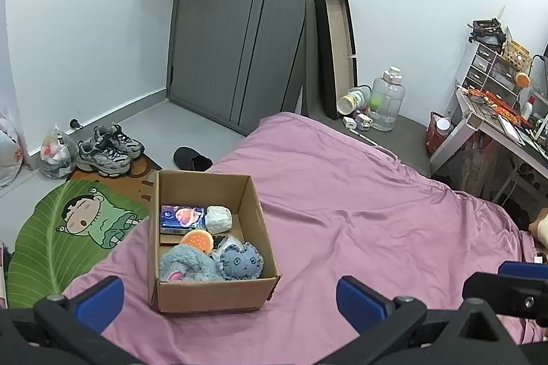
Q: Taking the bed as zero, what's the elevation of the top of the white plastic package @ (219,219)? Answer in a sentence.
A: The top of the white plastic package @ (219,219) is 36 millimeters above the bed.
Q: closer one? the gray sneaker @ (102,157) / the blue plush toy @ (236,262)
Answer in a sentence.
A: In this photo, of the gray sneaker @ (102,157) and the blue plush toy @ (236,262), the one closer to the camera is the blue plush toy.
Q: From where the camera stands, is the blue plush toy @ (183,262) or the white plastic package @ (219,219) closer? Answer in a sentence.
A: Looking at the blue plush toy @ (183,262) and the white plastic package @ (219,219), the camera sits closer to the blue plush toy.
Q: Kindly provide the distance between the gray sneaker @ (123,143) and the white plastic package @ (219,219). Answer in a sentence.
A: The straight-line distance between the gray sneaker @ (123,143) and the white plastic package @ (219,219) is 940 millimeters.
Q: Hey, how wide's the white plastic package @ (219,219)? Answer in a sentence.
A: The breadth of the white plastic package @ (219,219) is about 45 millimeters.
